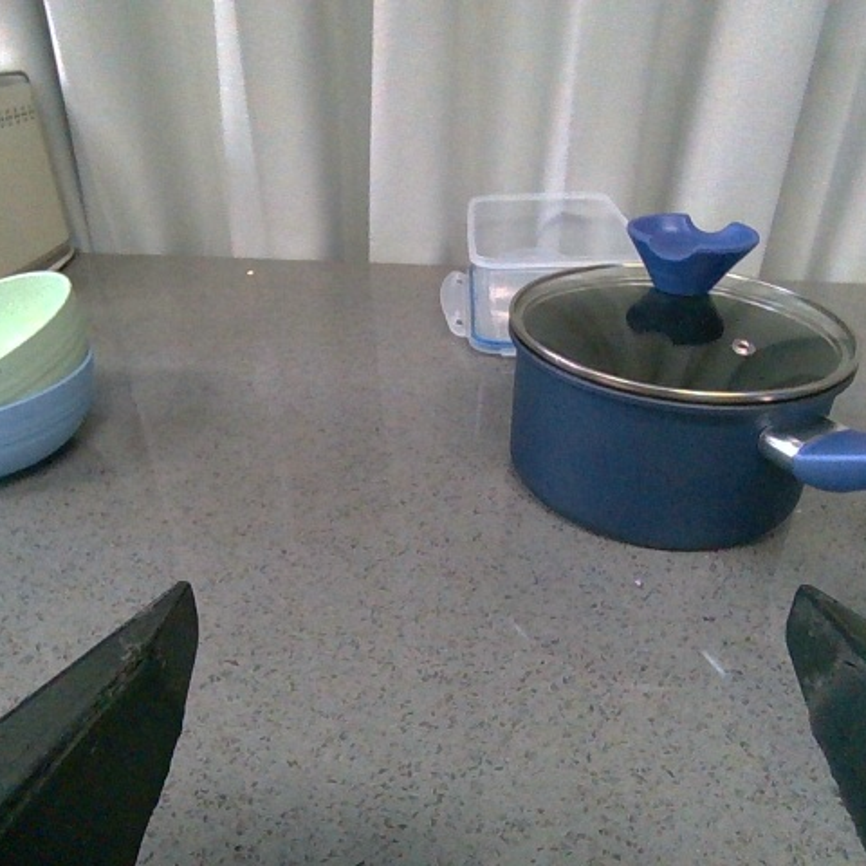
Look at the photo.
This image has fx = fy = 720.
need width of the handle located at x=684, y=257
4.7 centimeters
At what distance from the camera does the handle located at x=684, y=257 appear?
32.6 centimeters
